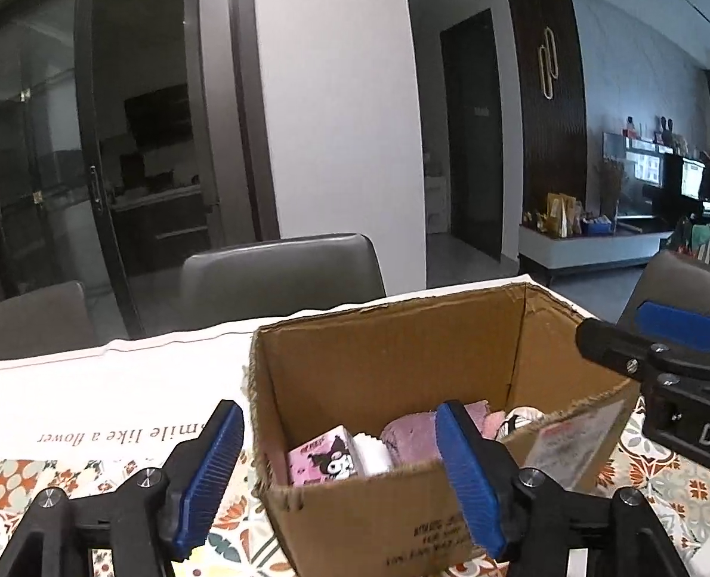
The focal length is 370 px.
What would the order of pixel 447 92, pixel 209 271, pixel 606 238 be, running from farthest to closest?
pixel 447 92 → pixel 606 238 → pixel 209 271

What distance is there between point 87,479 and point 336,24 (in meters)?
1.465

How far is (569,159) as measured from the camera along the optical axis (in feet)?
7.551

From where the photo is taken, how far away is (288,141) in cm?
124.5

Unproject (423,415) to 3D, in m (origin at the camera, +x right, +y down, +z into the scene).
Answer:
(0.059, 0.108, 0.298)

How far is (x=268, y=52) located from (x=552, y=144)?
6.827ft

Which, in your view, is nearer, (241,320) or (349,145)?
(241,320)

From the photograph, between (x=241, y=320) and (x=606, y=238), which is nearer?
(x=241, y=320)

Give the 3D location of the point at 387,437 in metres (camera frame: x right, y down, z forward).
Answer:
(0.028, 0.123, 0.286)

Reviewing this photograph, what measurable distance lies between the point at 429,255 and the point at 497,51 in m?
1.801

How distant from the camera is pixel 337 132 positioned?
4.164ft

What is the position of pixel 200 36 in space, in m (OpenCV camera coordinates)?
(-0.630, -1.080, 1.183)

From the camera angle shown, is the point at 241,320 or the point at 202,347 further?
the point at 241,320

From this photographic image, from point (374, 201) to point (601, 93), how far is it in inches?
94.48

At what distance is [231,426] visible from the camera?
0.334 ft

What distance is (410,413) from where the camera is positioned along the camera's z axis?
31.2 centimetres

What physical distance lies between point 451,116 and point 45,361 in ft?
11.567

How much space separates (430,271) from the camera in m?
2.739

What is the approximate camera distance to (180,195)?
7.894 feet

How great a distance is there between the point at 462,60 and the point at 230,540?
3.464m

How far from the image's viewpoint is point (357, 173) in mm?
1343

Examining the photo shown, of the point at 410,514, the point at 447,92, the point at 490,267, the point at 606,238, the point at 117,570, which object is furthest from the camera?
the point at 447,92

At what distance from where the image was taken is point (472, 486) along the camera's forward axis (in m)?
0.075
